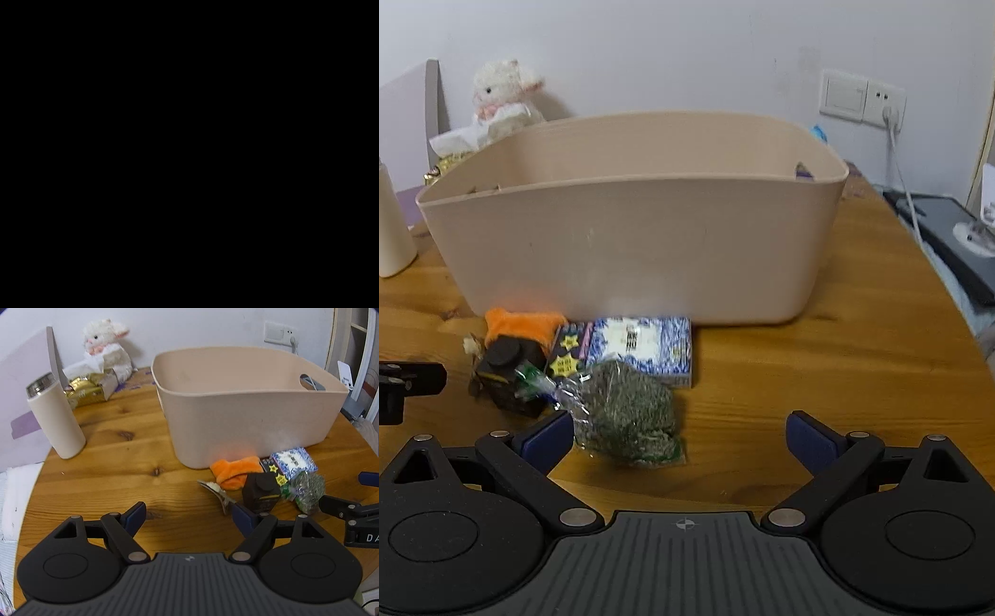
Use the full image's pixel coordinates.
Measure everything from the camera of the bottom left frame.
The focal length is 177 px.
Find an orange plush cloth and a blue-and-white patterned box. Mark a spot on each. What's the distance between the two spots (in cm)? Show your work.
Orange plush cloth: pixel (233, 471), depth: about 20.4 cm
Blue-and-white patterned box: pixel (293, 459), depth: about 21.5 cm
Difference across the image: about 9.5 cm
Depth difference = 21.5 - 20.4 = 1.1 cm
Total distance = sqrt(difference across the image^2 + depth difference^2) = sqrt(9.5^2 + 1.1^2) = 9.6 cm
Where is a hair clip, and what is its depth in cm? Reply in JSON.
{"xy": [218, 493], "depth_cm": 20.2}
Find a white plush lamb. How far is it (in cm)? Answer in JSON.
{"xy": [107, 348], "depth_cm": 39.1}
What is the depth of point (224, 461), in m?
0.21
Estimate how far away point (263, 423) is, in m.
0.18
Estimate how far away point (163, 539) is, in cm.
18.1
